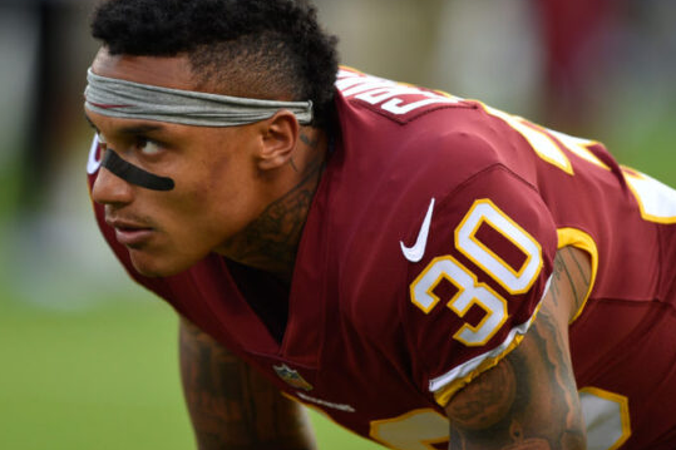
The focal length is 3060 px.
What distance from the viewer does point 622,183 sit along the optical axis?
7.05 m

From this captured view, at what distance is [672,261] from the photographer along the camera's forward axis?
22.9 feet

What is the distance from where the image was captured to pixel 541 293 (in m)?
5.98

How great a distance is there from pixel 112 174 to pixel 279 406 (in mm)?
1719

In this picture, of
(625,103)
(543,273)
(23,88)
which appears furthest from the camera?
(625,103)

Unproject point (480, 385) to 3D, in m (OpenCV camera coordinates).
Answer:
(0.28, 0.31, 5.97)

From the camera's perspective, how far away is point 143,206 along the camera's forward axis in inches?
258

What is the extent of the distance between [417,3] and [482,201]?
18.4 m

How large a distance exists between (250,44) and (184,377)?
190 centimetres

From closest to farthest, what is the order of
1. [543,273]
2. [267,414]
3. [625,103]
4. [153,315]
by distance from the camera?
1. [543,273]
2. [267,414]
3. [153,315]
4. [625,103]

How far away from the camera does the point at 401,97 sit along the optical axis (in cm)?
669

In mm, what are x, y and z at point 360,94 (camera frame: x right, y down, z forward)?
(51, -292, 6849)

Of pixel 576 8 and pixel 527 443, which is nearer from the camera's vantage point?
pixel 527 443

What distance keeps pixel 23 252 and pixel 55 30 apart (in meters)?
2.15

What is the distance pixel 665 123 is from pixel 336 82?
77.4ft

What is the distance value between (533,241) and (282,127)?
0.82 meters

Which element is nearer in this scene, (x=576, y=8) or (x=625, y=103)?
(x=576, y=8)

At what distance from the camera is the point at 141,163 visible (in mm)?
6490

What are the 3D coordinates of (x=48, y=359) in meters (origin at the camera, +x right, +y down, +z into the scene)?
(-1.46, 0.68, 15.40)

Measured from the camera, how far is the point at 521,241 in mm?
5872

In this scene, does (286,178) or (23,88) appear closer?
(286,178)

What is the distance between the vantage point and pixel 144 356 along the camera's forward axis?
51.4 ft

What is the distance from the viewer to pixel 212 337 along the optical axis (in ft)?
25.3
